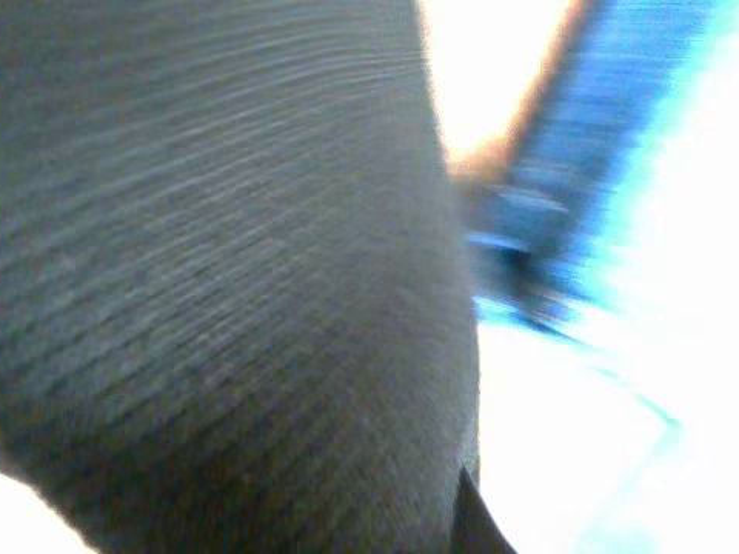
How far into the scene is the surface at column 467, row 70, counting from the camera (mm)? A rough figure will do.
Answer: 179 millimeters
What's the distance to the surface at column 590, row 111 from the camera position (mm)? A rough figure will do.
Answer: 179 millimeters
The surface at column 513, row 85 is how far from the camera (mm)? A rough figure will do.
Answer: 191 millimeters
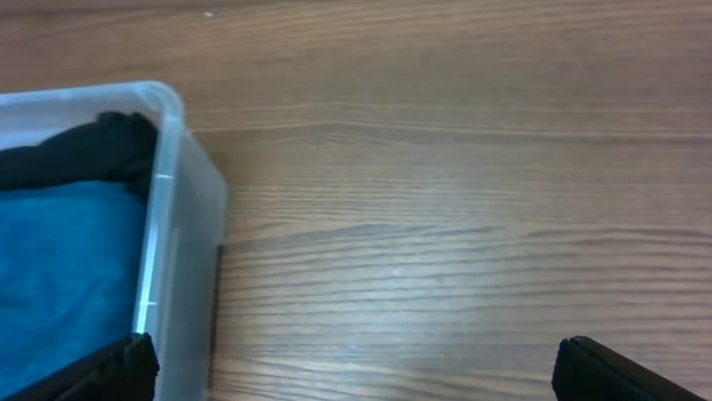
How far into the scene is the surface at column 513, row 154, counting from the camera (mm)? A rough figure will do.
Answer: 398 millimeters
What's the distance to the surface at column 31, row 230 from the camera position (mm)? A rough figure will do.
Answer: 274 millimeters
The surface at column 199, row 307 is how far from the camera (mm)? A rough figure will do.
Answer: 345 millimeters
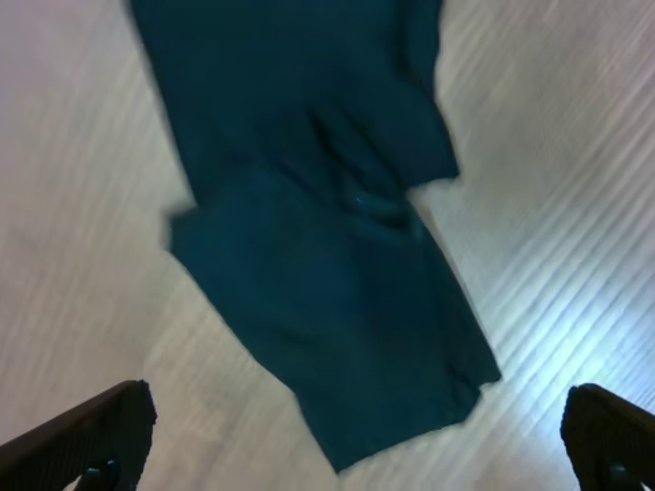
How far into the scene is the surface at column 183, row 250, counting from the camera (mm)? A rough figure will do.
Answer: 287 millimeters
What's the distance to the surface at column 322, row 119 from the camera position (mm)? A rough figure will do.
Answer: 252 millimeters
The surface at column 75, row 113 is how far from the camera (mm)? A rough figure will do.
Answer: 278 millimeters
